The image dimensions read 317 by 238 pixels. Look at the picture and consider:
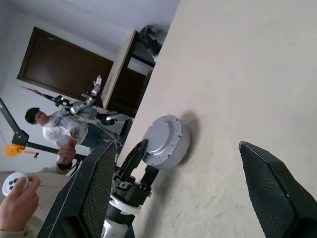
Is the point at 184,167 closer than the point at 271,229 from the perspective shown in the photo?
No

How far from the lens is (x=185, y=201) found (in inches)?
10.86

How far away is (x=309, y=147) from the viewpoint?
0.157m

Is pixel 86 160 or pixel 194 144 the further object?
pixel 194 144

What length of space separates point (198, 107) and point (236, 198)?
0.166 metres

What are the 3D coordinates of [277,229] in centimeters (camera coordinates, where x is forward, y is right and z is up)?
(6.8, 4.3, -4.0)

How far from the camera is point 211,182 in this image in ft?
0.799

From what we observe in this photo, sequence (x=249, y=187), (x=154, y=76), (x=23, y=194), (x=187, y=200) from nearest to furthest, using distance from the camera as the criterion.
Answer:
(x=249, y=187)
(x=187, y=200)
(x=23, y=194)
(x=154, y=76)

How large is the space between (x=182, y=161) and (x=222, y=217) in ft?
0.385

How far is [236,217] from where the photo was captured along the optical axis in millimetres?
197

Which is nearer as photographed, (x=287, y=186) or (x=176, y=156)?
(x=287, y=186)

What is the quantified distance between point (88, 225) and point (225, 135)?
0.217 meters

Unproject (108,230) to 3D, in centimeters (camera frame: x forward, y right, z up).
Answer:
(28.5, -7.1, -16.5)

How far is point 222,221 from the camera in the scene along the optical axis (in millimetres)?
211

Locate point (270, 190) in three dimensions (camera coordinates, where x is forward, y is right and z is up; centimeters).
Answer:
(7.4, 4.4, -2.8)

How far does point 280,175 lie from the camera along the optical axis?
72 mm

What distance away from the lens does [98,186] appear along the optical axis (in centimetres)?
7.5

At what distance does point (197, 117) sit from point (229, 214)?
15.7 centimetres

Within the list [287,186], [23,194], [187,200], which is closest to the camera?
[287,186]

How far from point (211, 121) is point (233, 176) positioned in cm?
9.3

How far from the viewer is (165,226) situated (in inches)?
11.85

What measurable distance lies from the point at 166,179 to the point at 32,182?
34.9 cm

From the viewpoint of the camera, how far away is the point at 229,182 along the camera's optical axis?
0.218 metres
